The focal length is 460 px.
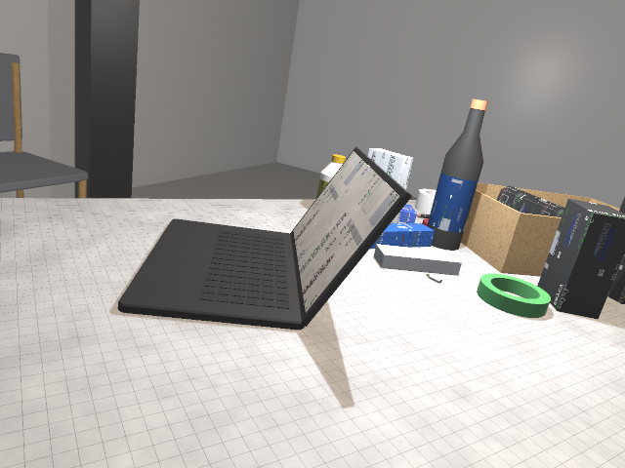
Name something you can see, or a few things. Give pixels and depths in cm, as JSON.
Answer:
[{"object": "laptop", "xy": [267, 260], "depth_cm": 71.3}, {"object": "bottle", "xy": [458, 182], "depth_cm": 91.3}, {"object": "block", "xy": [417, 259], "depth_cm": 80.2}]

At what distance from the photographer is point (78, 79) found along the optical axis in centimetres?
232.9

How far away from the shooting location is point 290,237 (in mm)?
835

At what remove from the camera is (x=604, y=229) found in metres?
0.70

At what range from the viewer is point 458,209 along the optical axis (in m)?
0.93

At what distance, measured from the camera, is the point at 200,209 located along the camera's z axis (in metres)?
0.94

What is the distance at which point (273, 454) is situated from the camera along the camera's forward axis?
0.37 m

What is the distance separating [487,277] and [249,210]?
498 millimetres

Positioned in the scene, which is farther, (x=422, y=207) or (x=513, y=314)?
(x=422, y=207)

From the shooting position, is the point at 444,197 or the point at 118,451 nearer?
the point at 118,451

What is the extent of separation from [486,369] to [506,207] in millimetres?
427

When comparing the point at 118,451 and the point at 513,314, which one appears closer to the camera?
the point at 118,451

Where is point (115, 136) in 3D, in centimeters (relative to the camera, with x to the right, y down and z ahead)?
(-90.8, -44.8, 213.0)

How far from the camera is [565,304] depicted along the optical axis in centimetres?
74.1

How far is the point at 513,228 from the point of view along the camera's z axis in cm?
85.5

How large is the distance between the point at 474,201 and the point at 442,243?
0.405ft

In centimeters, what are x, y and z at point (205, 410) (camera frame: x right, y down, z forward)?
(-9.4, 15.6, 40.6)

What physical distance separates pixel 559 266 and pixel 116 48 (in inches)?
77.34
